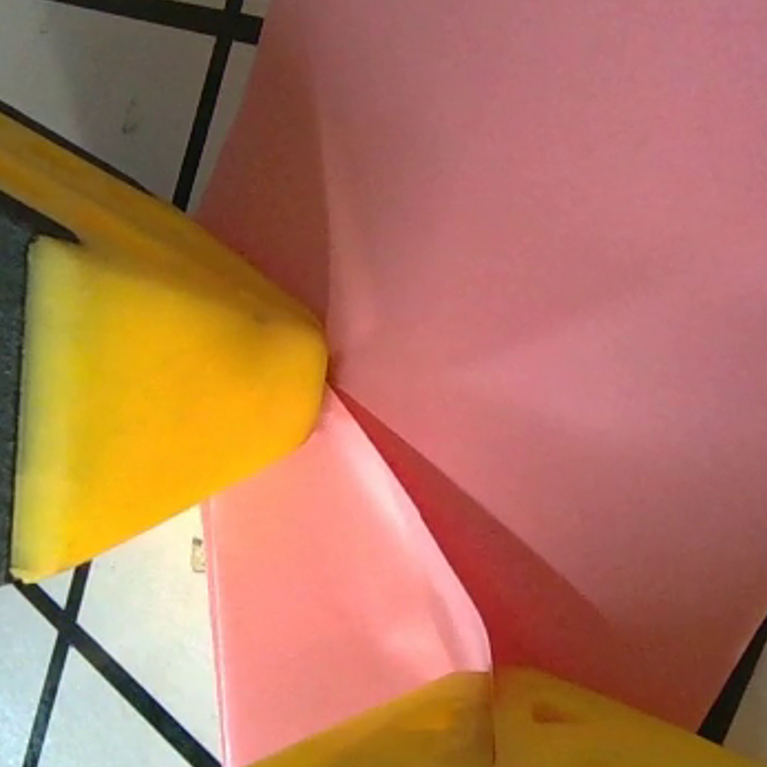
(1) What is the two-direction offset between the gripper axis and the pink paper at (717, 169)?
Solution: 2.2 centimetres to the right and 5.4 centimetres up.
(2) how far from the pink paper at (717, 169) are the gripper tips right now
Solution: 6.1 centimetres.
